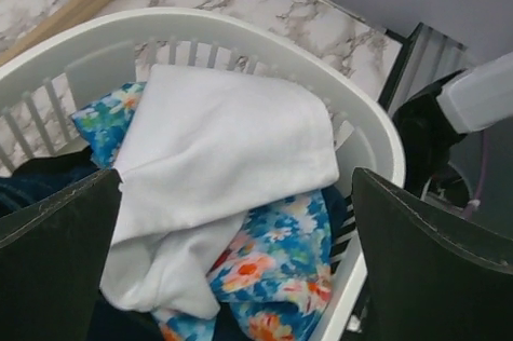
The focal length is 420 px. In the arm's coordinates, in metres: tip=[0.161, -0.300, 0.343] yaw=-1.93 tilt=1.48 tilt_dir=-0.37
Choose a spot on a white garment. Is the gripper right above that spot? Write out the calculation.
White garment: pixel (219, 145)
Where the gripper would land: (188, 291)
Error right in the image ≈ 0.012 m
Error up in the image ≈ 0.098 m
Image right, in the arm's axes = (cos(yaw), sin(yaw)) = (cos(-1.93), sin(-1.93)) = (-0.352, -0.936)
Image up, in the arm's axes = (-sin(yaw), cos(yaw)) = (0.936, -0.352)
Move = error right * image right + error up * image up = 0.012 * (-0.352, -0.936) + 0.098 * (0.936, -0.352) = (0.088, -0.046) m
Goal = tip + move = (0.161, -0.300) + (0.088, -0.046) = (0.249, -0.346) m
Length of the move = sqrt(0.088^2 + (-0.046)^2) = 0.099 m
Lined up (within 0.02 m)? 0.099 >= 0.02, so no
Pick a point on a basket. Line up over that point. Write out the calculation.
Basket: pixel (11, 119)
Where the gripper would land: (188, 291)
Error right in the image ≈ -0.163 m
Error up in the image ≈ 0.140 m
Image right, in the arm's axes = (cos(yaw), sin(yaw)) = (cos(-1.93), sin(-1.93)) = (-0.352, -0.936)
Image up, in the arm's axes = (-sin(yaw), cos(yaw)) = (0.936, -0.352)
Move = error right * image right + error up * image up = -0.163 * (-0.352, -0.936) + 0.140 * (0.936, -0.352) = (0.188, 0.103) m
Goal = tip + move = (0.161, -0.300) + (0.188, 0.103) = (0.349, -0.197) m
Length of the move = sqrt(0.188^2 + 0.103^2) = 0.214 m
Already lined up (within 0.02 m)? 0.214 >= 0.02, so no
